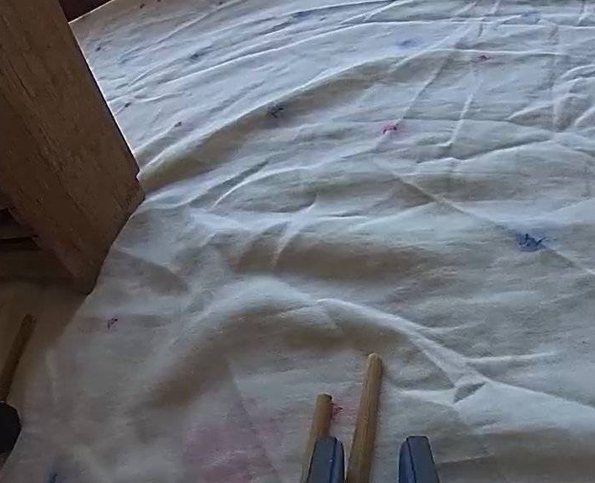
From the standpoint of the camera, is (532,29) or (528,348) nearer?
(528,348)

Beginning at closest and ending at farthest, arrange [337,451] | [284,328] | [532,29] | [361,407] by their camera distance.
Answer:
[337,451] → [361,407] → [284,328] → [532,29]

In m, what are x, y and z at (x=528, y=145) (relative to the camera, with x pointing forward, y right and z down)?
(0.182, 0.086, -0.039)

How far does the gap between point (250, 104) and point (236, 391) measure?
0.518 feet

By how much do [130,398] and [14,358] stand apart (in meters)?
0.071

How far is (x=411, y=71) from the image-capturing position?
24.0cm

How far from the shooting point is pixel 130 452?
0.144 m

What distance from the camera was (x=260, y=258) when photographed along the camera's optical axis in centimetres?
18.1

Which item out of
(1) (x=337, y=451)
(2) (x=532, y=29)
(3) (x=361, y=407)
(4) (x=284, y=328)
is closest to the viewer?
(1) (x=337, y=451)

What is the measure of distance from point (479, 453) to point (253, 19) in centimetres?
32.2

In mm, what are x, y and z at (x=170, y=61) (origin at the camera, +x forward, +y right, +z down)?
(337, -89, -126)

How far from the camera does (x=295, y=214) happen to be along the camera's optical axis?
192mm

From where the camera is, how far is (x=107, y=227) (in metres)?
0.213

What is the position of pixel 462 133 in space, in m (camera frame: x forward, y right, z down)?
(0.196, 0.064, -0.044)

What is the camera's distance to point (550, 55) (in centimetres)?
22.1

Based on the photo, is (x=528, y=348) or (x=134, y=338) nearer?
(x=528, y=348)

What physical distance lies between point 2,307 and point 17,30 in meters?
0.124

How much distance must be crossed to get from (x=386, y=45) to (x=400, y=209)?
0.129m

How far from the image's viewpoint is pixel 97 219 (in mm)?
207

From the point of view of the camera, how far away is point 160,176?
238 mm

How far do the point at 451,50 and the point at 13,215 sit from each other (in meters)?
0.213

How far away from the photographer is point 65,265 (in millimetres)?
192

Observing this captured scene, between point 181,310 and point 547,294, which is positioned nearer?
point 547,294
